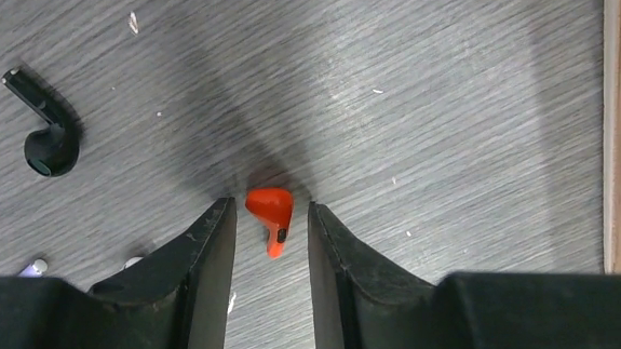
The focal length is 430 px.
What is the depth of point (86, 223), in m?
0.15
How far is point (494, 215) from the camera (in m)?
0.16
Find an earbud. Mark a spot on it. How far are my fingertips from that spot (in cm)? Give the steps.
Where the fingertips would meet: at (269, 206), depth ≈ 14.9 cm
Earbud: at (51, 148), depth ≈ 12.3 cm
Ahead = object depth − fingertip depth = 12.3 − 14.9 = -2.6 cm
Right of the fingertips ≈ -6.3 cm
Down from the fingertips ≈ -2.0 cm
Distance = √(ahead² + right² + down²) = √((-2.6)² + (-6.3)² + (-2.0)²) = 7.1 cm
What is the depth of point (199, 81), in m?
0.13
